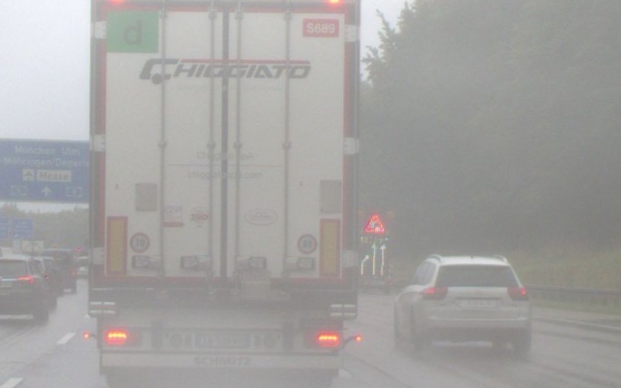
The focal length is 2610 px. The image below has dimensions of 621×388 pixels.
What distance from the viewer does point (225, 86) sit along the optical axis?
24854mm

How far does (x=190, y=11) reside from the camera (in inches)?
983

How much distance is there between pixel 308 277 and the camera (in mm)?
24799

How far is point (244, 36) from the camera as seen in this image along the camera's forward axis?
24.9 m

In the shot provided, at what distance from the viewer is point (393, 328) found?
981 inches

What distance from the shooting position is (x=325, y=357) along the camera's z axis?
2493cm

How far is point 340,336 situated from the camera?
24983mm

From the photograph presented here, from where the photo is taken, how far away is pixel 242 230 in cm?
2491

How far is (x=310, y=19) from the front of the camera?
981 inches
